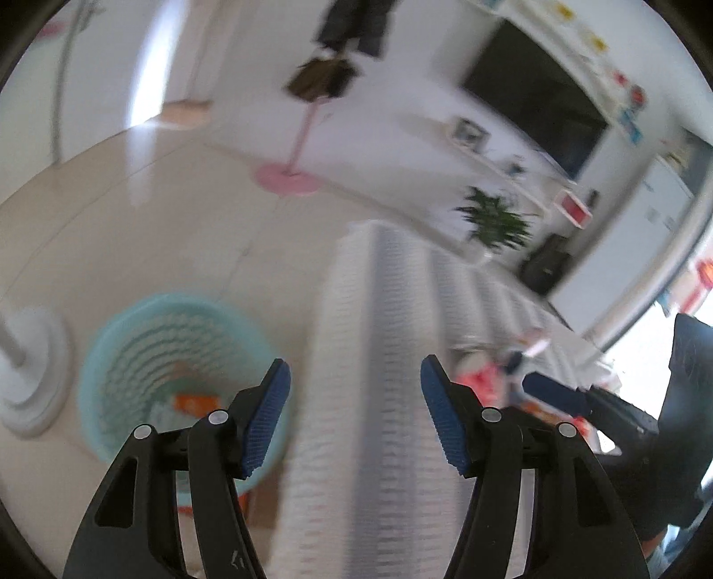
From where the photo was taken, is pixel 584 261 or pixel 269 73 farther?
pixel 584 261

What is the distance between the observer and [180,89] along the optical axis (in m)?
1.864

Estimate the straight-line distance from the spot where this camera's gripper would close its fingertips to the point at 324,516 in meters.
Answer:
0.155

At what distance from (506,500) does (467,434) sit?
27 mm

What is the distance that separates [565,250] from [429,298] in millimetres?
2043

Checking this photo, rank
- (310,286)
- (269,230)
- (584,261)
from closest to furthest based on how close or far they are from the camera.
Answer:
(310,286) < (269,230) < (584,261)

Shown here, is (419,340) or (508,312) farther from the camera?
(508,312)

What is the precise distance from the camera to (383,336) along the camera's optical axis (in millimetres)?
343

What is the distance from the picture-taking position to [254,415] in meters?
0.078

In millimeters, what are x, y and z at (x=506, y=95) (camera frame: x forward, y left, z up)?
(1078, -846, 1130)

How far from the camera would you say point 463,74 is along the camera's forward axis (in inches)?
42.89

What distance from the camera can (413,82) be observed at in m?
1.173

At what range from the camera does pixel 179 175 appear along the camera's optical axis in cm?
106.3

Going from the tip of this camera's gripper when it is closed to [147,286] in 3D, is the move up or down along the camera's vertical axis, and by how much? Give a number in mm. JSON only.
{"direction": "up", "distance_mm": 58}

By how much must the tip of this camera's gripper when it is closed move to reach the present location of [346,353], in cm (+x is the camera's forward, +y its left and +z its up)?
(17.5, 1.1, -3.2)

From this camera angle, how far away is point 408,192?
5.381 ft

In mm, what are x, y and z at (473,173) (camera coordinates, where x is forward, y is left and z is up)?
(1509, -742, 767)

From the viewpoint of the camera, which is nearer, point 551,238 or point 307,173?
point 307,173

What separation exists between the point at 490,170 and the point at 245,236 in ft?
4.876

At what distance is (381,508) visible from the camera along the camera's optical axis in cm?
19.1

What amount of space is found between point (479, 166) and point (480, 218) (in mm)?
365

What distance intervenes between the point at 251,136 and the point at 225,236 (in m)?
0.921

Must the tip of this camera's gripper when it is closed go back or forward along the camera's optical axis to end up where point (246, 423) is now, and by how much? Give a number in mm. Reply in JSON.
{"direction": "back", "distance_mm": 57}

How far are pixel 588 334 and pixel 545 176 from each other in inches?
52.40

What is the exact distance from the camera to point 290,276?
923mm

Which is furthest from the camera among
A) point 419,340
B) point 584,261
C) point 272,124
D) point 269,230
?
point 584,261

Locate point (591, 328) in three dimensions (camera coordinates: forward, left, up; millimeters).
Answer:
(1634, -1934, -277)
